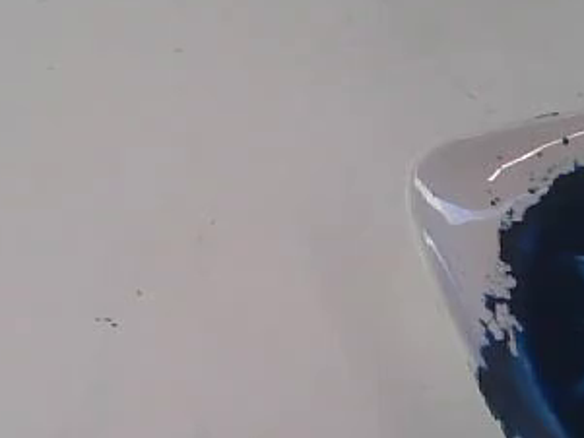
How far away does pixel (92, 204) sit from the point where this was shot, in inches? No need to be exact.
14 inches
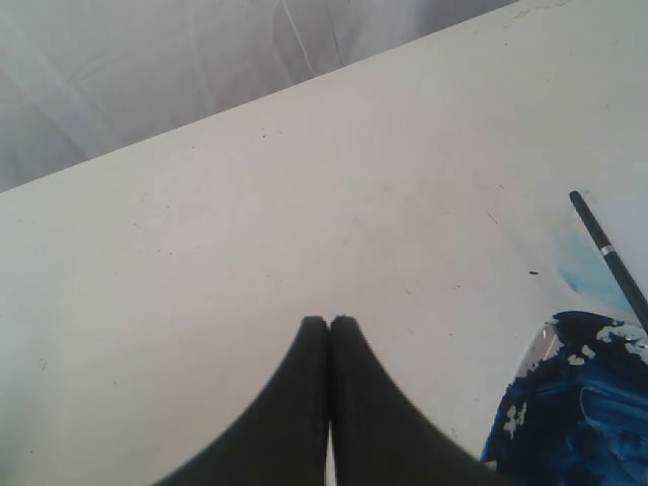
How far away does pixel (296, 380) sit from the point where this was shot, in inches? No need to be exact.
3 inches
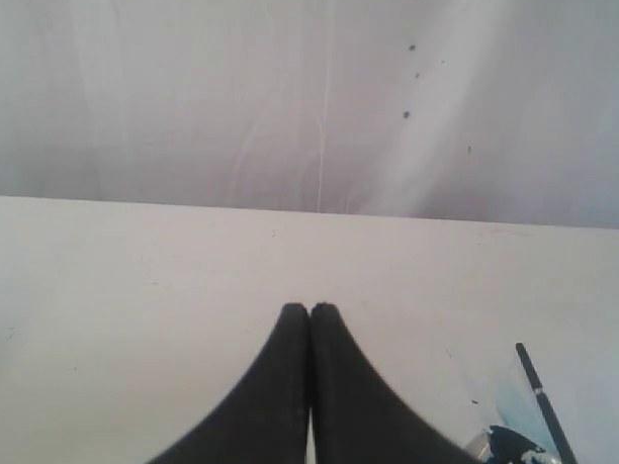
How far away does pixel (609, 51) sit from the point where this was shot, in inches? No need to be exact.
30 inches
